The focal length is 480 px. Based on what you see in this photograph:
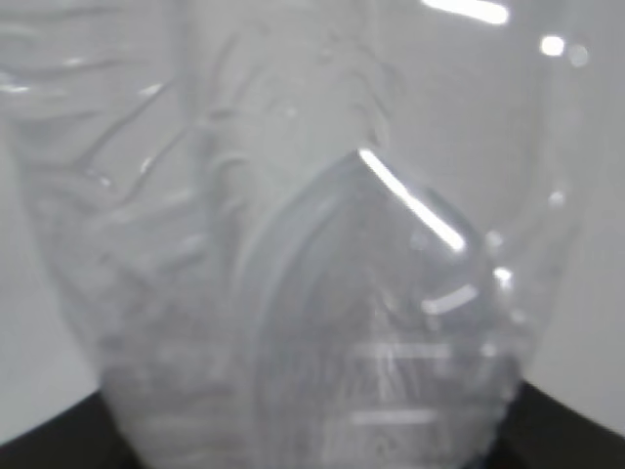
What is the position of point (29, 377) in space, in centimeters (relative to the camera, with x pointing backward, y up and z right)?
(-28.3, -9.4, -16.7)

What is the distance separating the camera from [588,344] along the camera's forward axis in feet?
1.10

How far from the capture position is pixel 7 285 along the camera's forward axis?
266 mm

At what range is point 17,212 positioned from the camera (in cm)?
27.0

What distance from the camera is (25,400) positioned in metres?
0.28

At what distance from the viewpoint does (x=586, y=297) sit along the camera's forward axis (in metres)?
0.34

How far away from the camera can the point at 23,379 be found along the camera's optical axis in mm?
279

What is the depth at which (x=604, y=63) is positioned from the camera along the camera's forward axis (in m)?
0.37

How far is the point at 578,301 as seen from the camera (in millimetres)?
340

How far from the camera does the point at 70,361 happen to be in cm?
31.4

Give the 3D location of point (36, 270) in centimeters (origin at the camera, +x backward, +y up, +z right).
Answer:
(-28.4, -3.1, -16.4)
